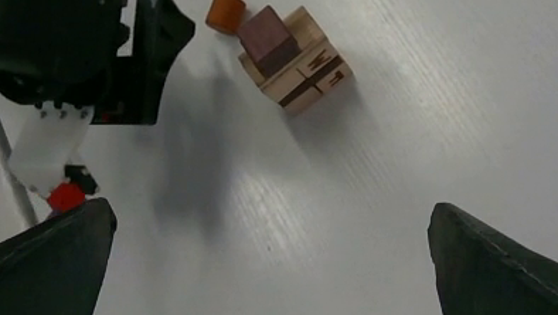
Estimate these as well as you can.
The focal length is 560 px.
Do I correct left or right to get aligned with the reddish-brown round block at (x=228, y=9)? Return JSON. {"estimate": "left"}
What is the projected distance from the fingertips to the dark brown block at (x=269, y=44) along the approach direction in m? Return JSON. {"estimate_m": 0.199}
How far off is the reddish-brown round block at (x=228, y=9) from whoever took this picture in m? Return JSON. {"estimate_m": 0.486}
